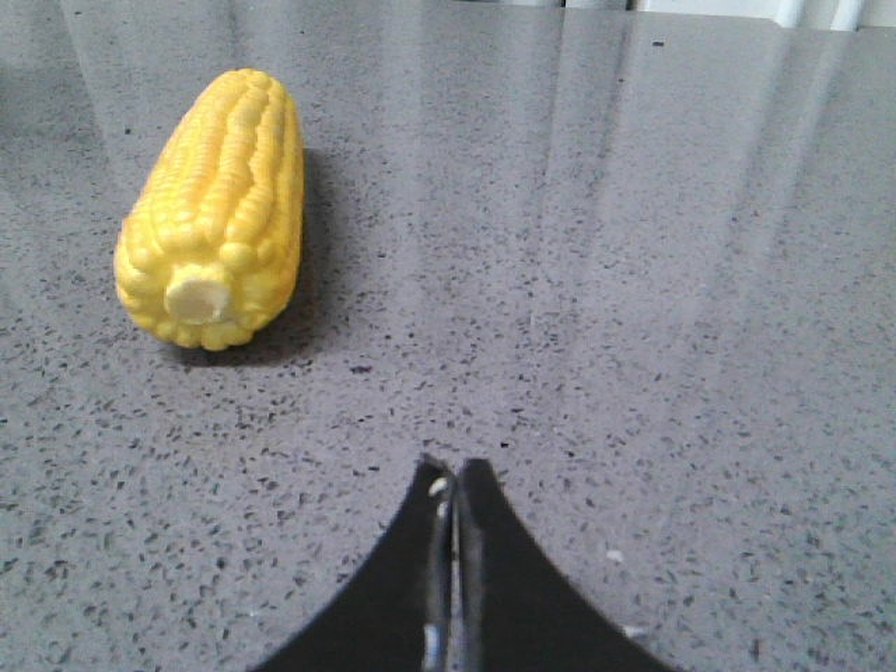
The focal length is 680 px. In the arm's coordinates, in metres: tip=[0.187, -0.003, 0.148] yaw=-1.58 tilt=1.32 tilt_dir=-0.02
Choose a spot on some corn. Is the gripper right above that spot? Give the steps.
Corn: pixel (210, 238)
Spot straight below the gripper: (451, 642)
Error right in the picture ~ -0.064 m
Error up in the picture ~ 0.083 m
Picture right, in the arm's axes = (cos(yaw), sin(yaw)) = (cos(-1.58), sin(-1.58)) = (-0.009, -1.000)
Picture up, in the arm's axes = (-sin(yaw), cos(yaw)) = (1.000, -0.009)
Move = error right * picture right + error up * picture up = -0.064 * (-0.009, -1.000) + 0.083 * (1.000, -0.009) = (0.084, 0.063) m
New position = tip + move = (0.187, -0.003) + (0.084, 0.063) = (0.271, 0.060) m
Distance to move = sqrt(0.084**2 + 0.063**2) = 0.105 m
Lined up (within 0.02 m)? 0.105 >= 0.02, so no
